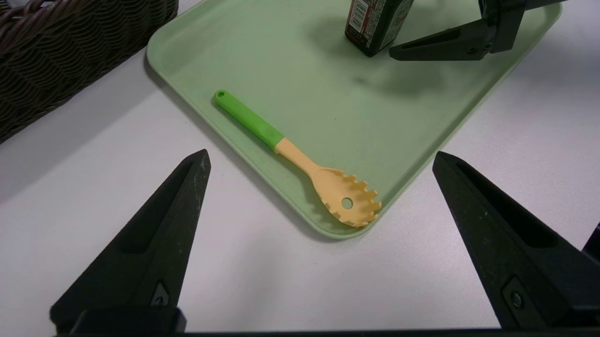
How far into the scene is the spot at pixel (x=60, y=194), counting from the camera? Measure in m. Tell me briefly.
Answer:
The depth of the spot at pixel (x=60, y=194) is 0.248 m.
Not the pixel distance, the real one: how far is the spot at pixel (x=364, y=151) from the spot at pixel (x=127, y=257)? Measure in m. Use a full sentence.
Answer:
Going straight from the spot at pixel (x=364, y=151) to the spot at pixel (x=127, y=257) covers 0.224 m.
Between the spot at pixel (x=127, y=257) and the spot at pixel (x=529, y=133), what's closest to the camera? Use a full sentence.
Answer:
Comparing the spot at pixel (x=127, y=257) and the spot at pixel (x=529, y=133), the smaller distance from the camera belongs to the spot at pixel (x=127, y=257).
I'd like to know the distance between the spot at pixel (x=529, y=133) and the spot at pixel (x=212, y=145). Measure in m. Use a full sentence.
Answer:
The spot at pixel (x=529, y=133) and the spot at pixel (x=212, y=145) sit about 0.297 m from each other.
